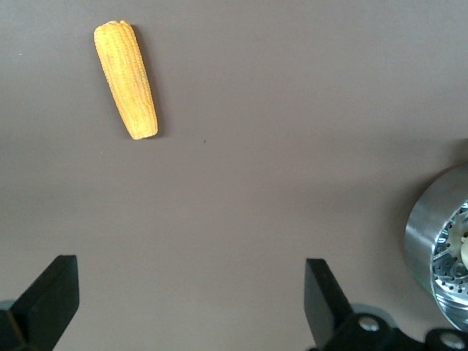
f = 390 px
Q1. how far is the perforated steel steamer bowl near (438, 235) off the gripper centerline, left or right?
A1. 28.4 cm to the right

Q2. How far in the gripper's pointing direction does the perforated steel steamer bowl lie beyond the fingertips?
A2. Around 29.9 cm

